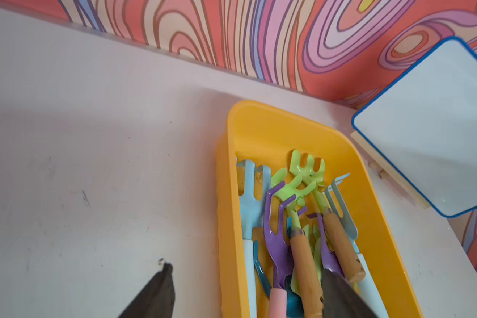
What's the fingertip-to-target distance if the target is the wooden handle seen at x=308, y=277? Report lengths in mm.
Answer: 197 mm.
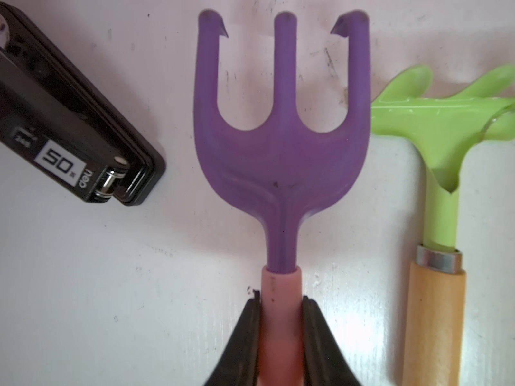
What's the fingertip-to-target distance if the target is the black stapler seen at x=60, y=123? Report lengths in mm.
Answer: 131 mm.
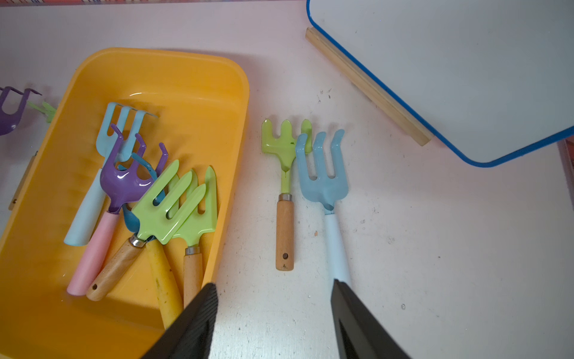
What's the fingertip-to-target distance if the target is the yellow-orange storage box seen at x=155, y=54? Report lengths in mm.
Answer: 320 mm.
